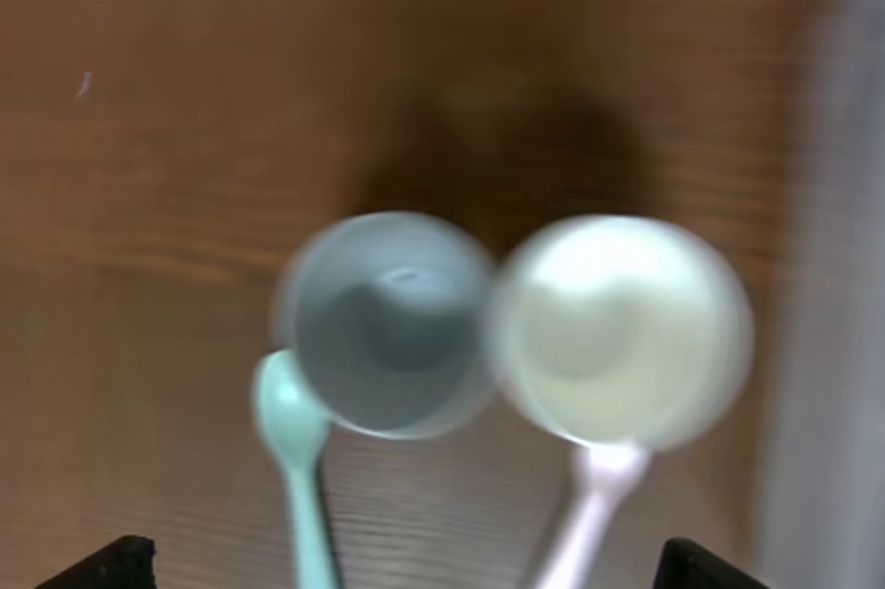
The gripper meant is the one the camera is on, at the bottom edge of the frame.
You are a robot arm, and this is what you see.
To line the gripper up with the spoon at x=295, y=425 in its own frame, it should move 0.046 m left and 0.089 m down.
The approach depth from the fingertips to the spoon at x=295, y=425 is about 0.179 m.
